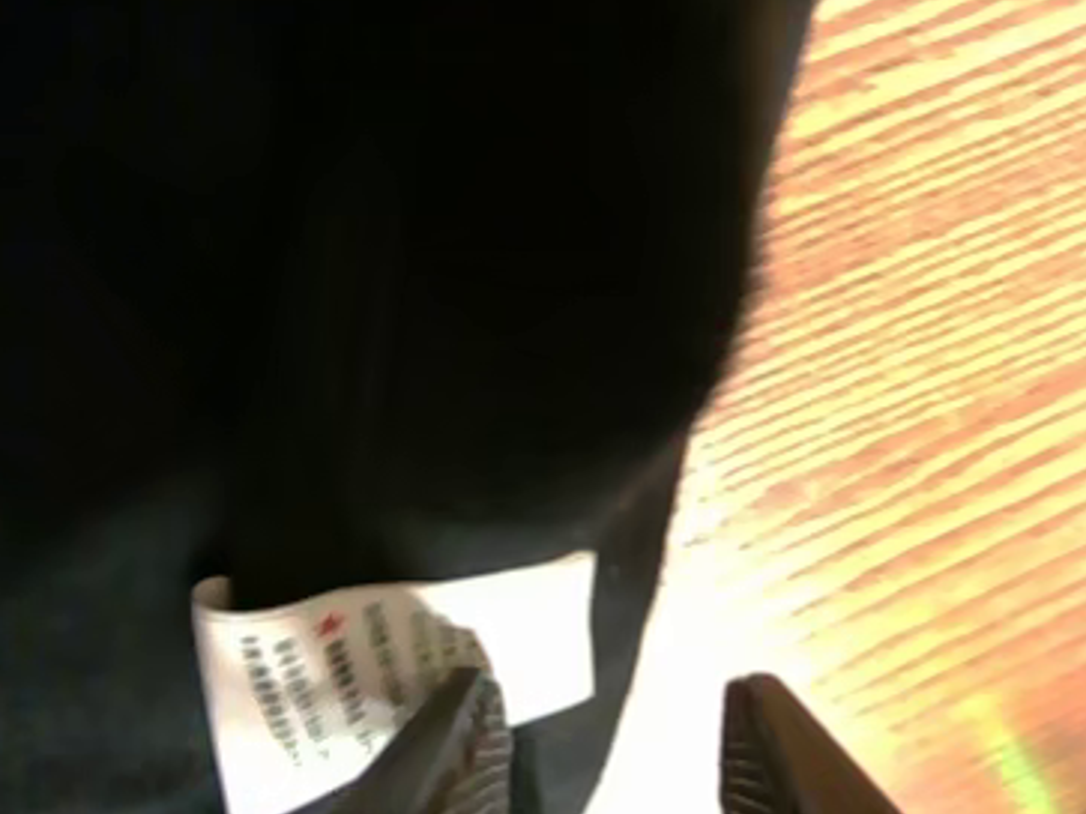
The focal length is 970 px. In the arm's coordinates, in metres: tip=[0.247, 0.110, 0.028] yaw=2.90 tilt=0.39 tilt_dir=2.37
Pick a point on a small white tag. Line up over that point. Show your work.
Small white tag: at (324, 668)
Where the gripper would land: (524, 508)
Gap right in the picture ≈ -0.027 m
Gap up in the picture ≈ -0.014 m
Picture right, in the arm's axes = (cos(yaw), sin(yaw)) = (cos(2.90), sin(2.90)) = (-0.971, 0.239)
Picture up, in the arm's axes = (-sin(yaw), cos(yaw)) = (-0.239, -0.971)
Move = gap right × picture right + gap up × picture up = -0.027 × (-0.971, 0.239) + (-0.014) × (-0.239, -0.971) = (0.030, 0.007) m
Target = tip + move = (0.247, 0.110) + (0.030, 0.007) = (0.277, 0.117) m
Distance to move = √(0.030² + 0.007²) = 0.031 m
Already lined up (within 0.02 m)? 0.031 ≥ 0.02, so no
